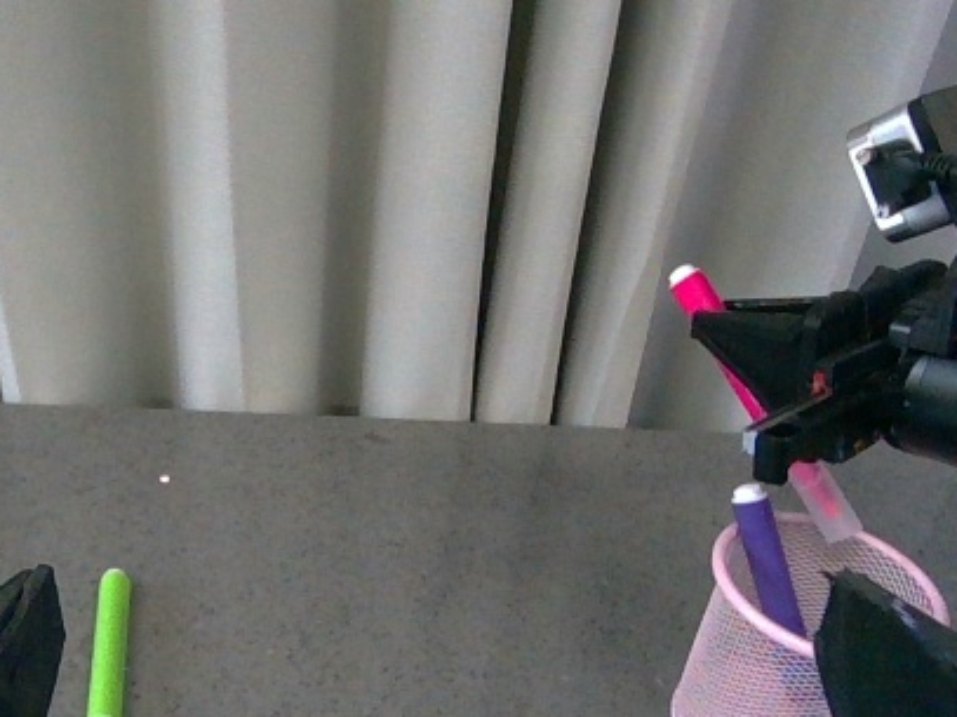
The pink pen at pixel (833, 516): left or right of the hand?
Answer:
right
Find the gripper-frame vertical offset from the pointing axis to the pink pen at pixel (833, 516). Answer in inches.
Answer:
6.6 down
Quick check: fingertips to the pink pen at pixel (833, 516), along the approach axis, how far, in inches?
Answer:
9.6
